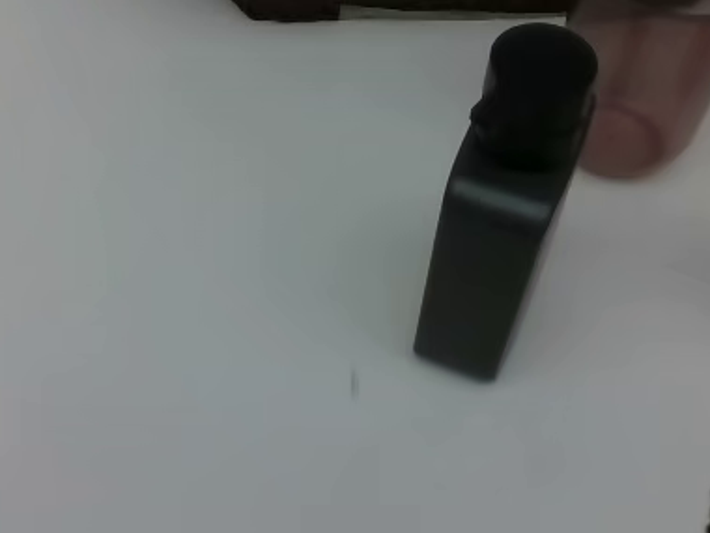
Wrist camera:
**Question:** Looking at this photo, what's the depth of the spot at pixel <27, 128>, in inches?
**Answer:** ~19.6 inches.

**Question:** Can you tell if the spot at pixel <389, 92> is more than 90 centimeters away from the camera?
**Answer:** No.

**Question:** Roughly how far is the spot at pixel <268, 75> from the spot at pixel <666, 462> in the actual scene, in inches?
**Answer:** ~9.7 inches.

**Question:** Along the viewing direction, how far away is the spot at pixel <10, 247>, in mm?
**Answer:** ~456 millimeters.

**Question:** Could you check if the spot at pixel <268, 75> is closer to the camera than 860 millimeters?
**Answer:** Yes.

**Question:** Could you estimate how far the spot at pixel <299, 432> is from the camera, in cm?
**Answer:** ~41.4 centimeters.

